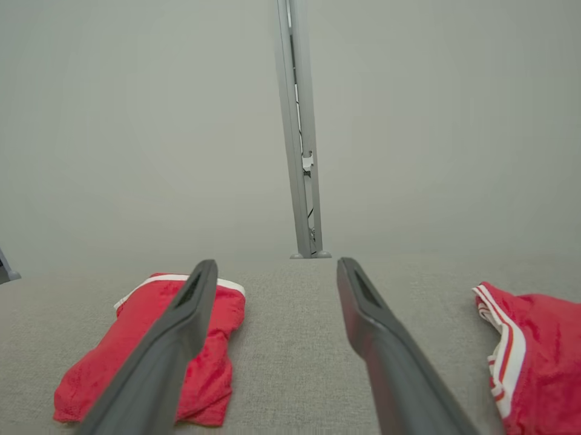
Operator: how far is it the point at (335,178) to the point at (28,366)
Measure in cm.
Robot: 66.9
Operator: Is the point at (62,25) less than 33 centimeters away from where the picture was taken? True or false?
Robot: false
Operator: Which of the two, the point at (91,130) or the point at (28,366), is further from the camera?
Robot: point at (91,130)
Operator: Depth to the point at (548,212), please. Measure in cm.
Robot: 71.6
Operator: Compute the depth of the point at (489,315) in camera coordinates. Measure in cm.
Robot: 28.2
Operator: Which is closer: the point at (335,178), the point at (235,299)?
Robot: point at (235,299)
